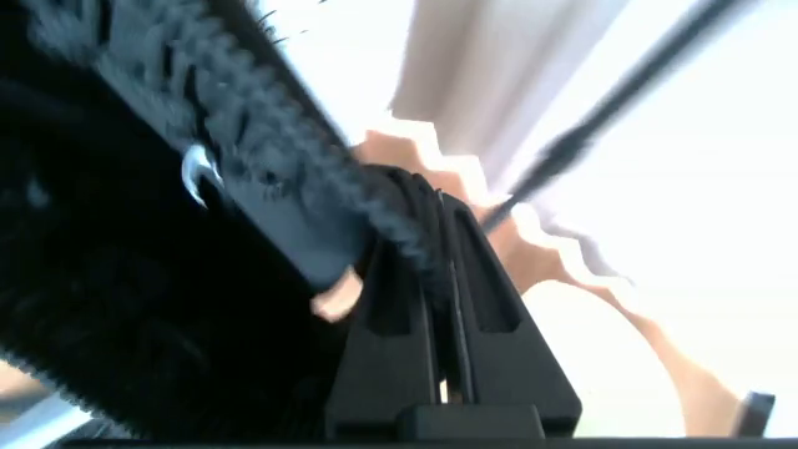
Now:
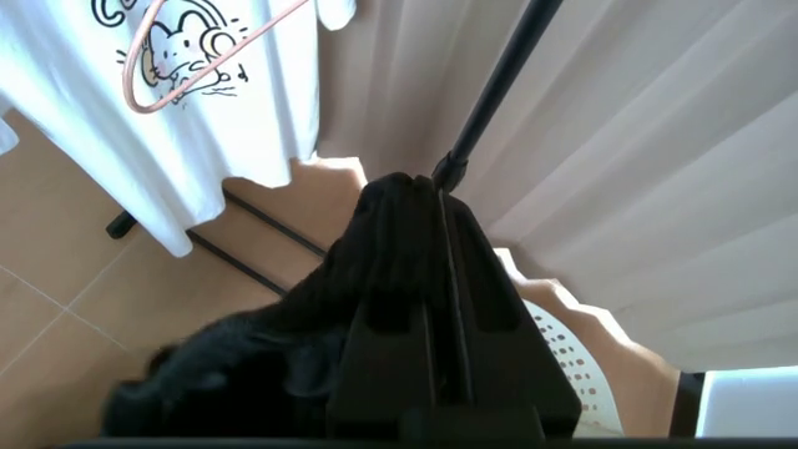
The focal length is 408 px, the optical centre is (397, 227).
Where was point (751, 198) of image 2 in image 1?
out of view
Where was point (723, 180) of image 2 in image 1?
out of view
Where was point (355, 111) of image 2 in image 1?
[431, 74]
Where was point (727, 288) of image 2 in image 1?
out of view
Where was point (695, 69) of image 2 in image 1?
out of view
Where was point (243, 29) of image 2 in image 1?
out of view
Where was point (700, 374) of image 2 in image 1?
[770, 396]
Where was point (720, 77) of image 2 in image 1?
out of view
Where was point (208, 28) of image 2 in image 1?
out of view
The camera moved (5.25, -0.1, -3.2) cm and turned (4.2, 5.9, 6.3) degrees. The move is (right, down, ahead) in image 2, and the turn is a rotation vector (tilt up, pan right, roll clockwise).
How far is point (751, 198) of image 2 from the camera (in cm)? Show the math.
Match in image 1: out of view, so can't triangulate
Estimated depth ≈ 72.2 cm
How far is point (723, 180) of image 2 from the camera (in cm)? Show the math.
Match in image 1: out of view, so can't triangulate
Estimated depth ≈ 72.1 cm
